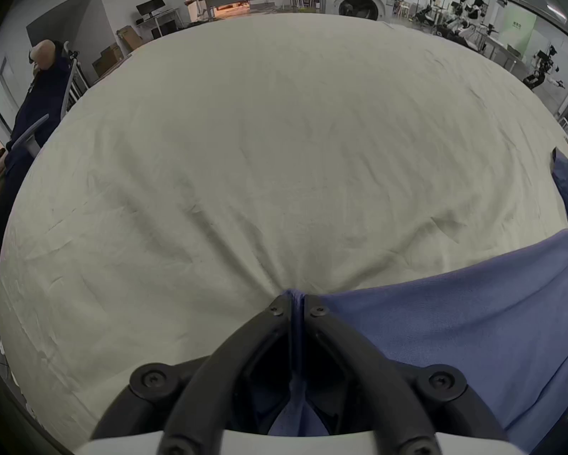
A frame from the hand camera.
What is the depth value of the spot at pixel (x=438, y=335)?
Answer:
Approximately 9.2 centimetres.
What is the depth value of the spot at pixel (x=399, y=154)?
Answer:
Approximately 13.7 centimetres.
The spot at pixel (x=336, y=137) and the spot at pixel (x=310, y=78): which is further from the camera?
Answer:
The spot at pixel (x=310, y=78).
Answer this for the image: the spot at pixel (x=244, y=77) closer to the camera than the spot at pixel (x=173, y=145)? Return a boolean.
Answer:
False
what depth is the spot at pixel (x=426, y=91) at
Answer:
Approximately 16.5 centimetres.
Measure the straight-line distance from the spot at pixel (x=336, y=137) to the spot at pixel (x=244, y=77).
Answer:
Approximately 13.8 centimetres.
